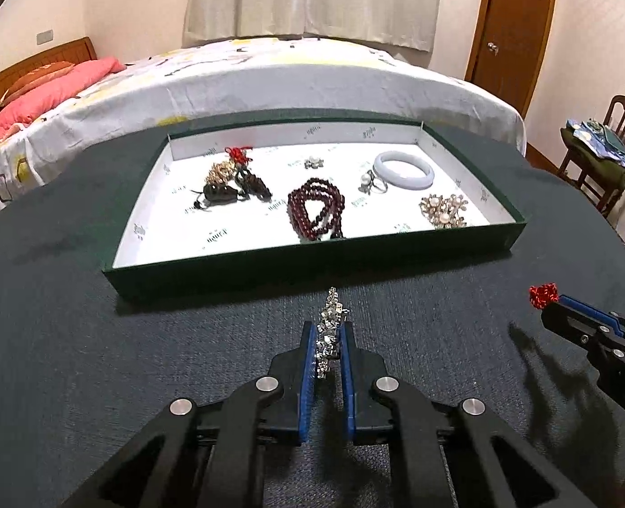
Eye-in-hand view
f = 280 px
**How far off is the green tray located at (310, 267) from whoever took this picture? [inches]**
Around 6.7 in.

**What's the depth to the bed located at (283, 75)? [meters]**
Around 0.454 m.

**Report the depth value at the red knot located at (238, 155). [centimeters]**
Around 27.7 cm.

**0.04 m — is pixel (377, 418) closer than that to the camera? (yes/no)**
No.

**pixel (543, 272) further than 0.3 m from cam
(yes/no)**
No.

